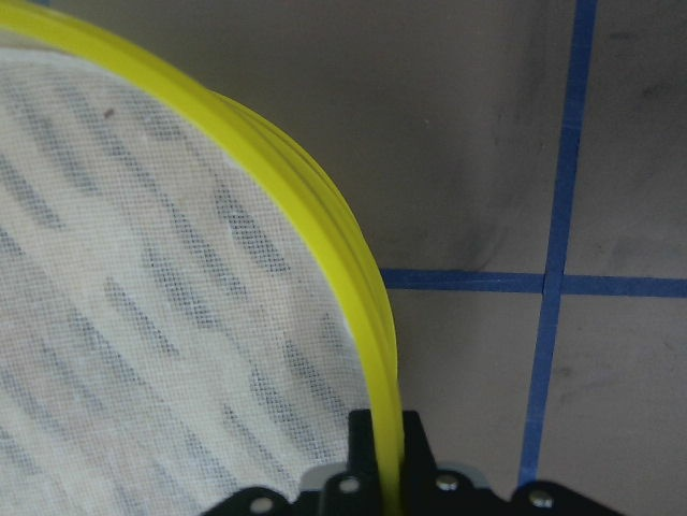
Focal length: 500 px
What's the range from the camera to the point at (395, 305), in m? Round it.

About 0.25 m.

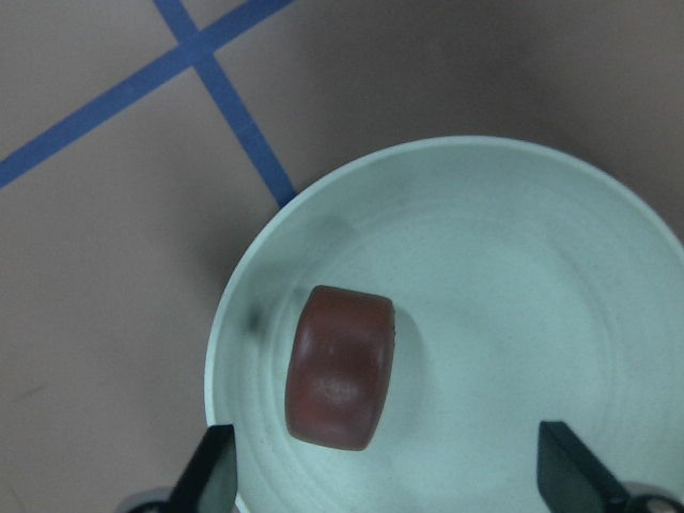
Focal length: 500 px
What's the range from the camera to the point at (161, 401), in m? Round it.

About 0.22 m.

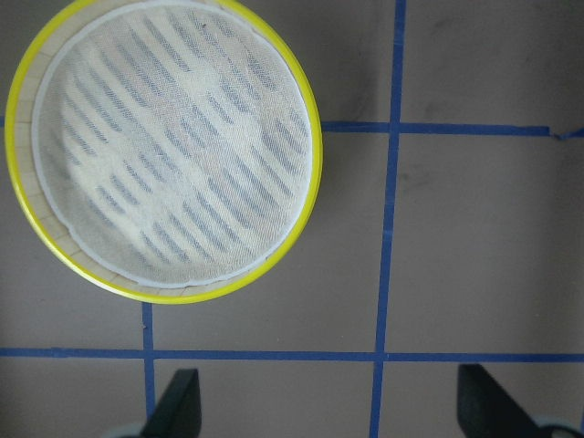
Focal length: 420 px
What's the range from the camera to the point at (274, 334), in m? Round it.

About 0.44 m.

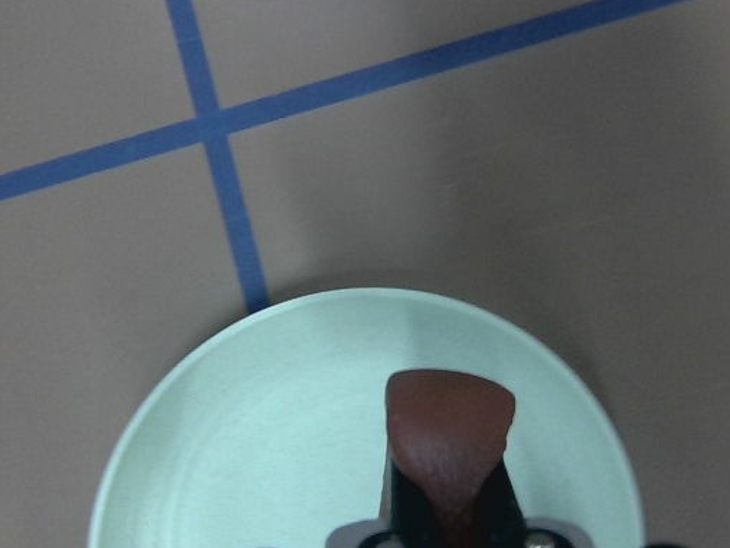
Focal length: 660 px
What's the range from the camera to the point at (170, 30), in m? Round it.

About 0.26 m.

